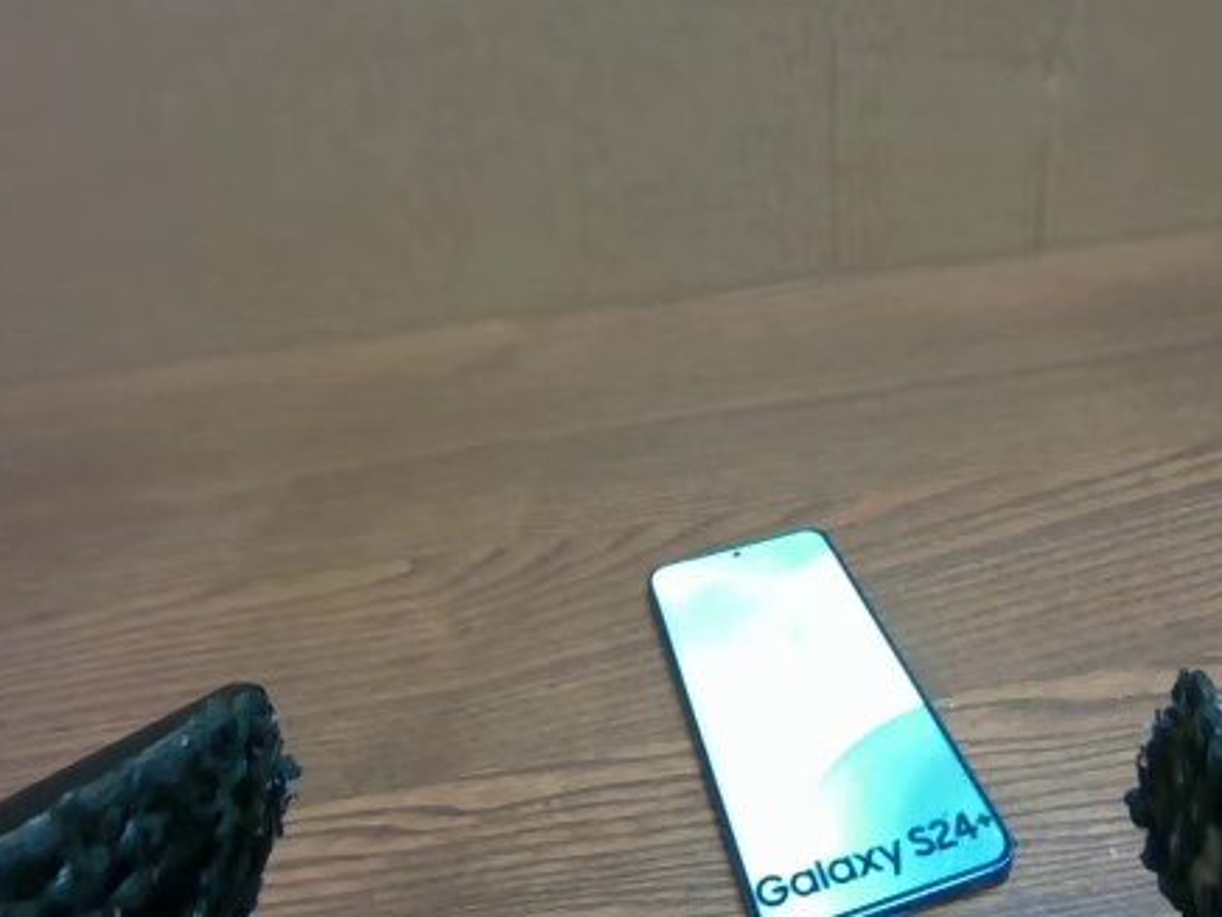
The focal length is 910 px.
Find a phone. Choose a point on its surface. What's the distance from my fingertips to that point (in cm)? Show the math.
Where the fingertips would meet: pixel (722, 736), depth ≈ 9.5 cm
Phone: pixel (861, 823), depth ≈ 25.9 cm
Ahead = object depth - fingertip depth = 25.9 - 9.5 = 16.4 cm
Right of the fingertips ≈ 3.8 cm
Down from the fingertips ≈ 8.3 cm
Straight-line distance = sqrt(ahead^2 + right^2 + down^2) = sqrt(16.4^2 + 3.8^2 + 8.3^2) = 18.8 cm
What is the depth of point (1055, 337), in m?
0.516
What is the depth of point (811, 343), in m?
0.533
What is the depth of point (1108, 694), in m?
0.301
